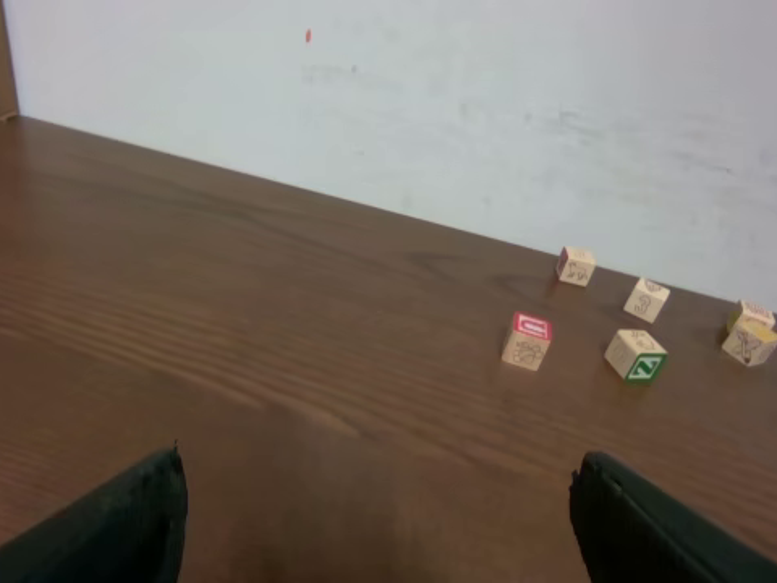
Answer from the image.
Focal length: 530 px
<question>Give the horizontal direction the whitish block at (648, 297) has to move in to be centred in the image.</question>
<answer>left</answer>
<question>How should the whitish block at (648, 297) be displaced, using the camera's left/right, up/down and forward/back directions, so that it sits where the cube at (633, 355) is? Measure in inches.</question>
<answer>2.4 to the left, 1.8 down and 3.8 back</answer>
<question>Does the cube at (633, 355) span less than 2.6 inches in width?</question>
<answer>yes</answer>
